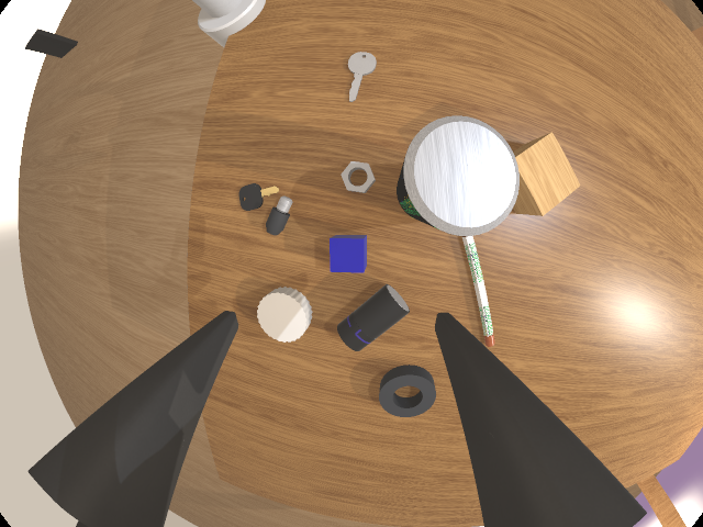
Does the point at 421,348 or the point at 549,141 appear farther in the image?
the point at 421,348

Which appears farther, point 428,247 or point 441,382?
point 441,382

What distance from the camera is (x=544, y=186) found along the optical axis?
165 millimetres

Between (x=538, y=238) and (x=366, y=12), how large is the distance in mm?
294

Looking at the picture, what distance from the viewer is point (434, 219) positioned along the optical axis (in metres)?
0.10

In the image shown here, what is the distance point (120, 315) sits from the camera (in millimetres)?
1205

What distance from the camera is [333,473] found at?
32.3 centimetres

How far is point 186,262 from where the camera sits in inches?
40.70

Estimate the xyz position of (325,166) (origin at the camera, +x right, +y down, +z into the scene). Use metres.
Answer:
(-0.024, -0.090, 0.236)

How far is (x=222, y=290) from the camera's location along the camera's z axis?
0.915 feet

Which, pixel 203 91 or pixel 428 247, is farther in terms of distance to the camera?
pixel 203 91

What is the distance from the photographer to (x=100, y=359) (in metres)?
1.39

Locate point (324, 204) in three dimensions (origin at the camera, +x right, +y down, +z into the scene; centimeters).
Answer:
(-2.5, -5.4, 24.3)

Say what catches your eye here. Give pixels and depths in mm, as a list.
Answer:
- cap [285,314]: 251 mm
- can [458,177]: 99 mm
- cube [348,253]: 220 mm
- nut [347,177]: 222 mm
- plug [278,216]: 234 mm
- battery [372,318]: 225 mm

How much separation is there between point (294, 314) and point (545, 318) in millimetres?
264

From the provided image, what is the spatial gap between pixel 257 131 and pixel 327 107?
2.96 inches

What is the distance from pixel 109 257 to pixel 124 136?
0.70 metres

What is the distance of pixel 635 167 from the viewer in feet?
0.58
